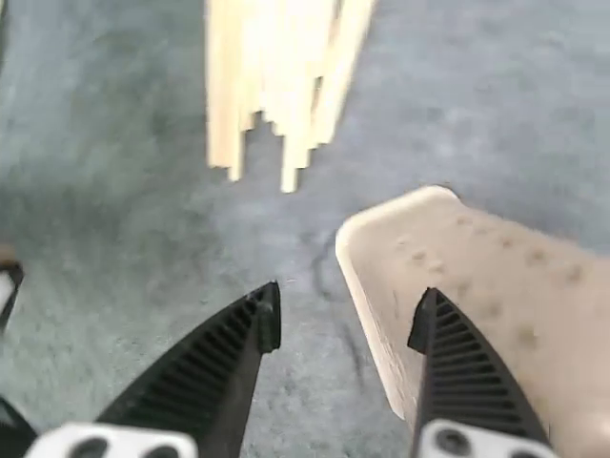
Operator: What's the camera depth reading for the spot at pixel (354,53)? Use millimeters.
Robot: About 224 millimeters.
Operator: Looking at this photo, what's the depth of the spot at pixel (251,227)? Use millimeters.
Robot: Roughly 242 millimeters from the viewpoint.
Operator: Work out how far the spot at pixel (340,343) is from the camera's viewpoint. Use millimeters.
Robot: Depth: 263 millimeters.
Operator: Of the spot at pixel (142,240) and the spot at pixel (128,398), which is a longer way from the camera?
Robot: The spot at pixel (142,240) is further away.
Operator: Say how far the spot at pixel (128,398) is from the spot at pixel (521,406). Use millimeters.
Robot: Straight line: 77 millimeters.
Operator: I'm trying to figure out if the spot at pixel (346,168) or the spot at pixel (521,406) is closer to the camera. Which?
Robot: The nearer one is the spot at pixel (521,406).
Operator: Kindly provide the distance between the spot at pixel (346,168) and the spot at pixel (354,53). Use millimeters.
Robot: Around 59 millimeters, point to point.
